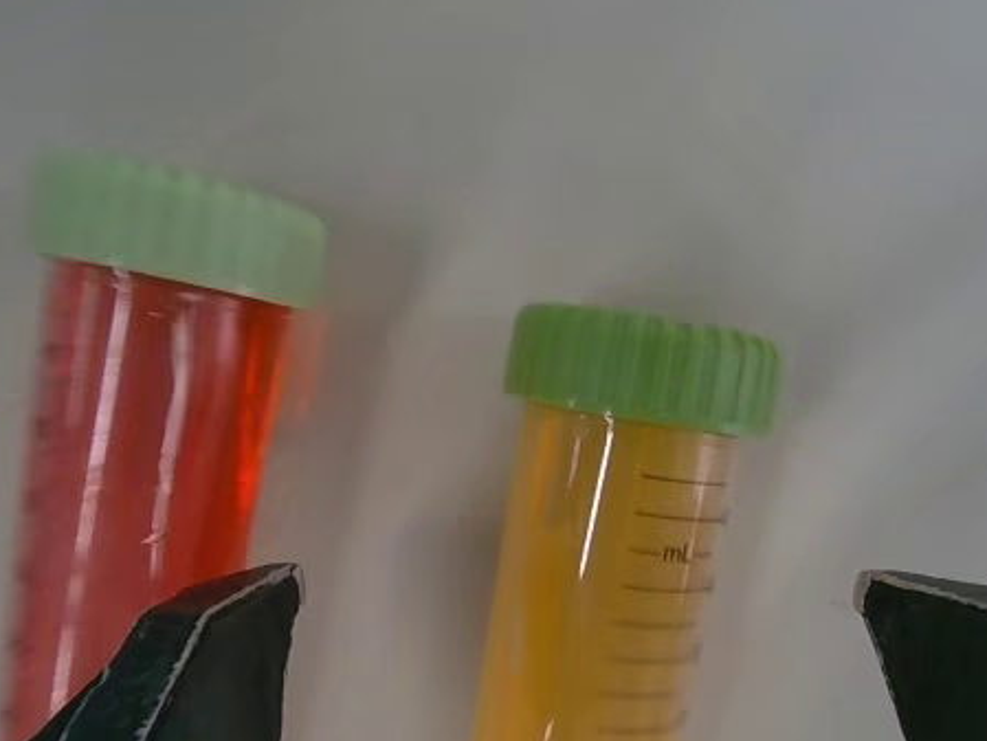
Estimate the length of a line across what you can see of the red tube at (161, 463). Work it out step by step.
Actual span ≈ 3.0 cm
Endpoints: (27, 456), (262, 469)
Span in the image = sqrt((262 - 27)^2 + (469 - 456)^2) = 235 px
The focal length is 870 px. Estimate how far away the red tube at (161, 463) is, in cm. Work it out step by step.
Distance from the camera = focal length * actual span / span in the image = 870 * 3.0 / 235 = 11.1 cm
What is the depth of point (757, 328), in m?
0.13
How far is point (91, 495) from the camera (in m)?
0.11
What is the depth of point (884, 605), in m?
0.10
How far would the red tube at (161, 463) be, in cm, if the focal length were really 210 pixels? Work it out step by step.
Distance from the camera = focal length * actual span / span in the image = 210 * 3.0 / 235 = 2.7 cm
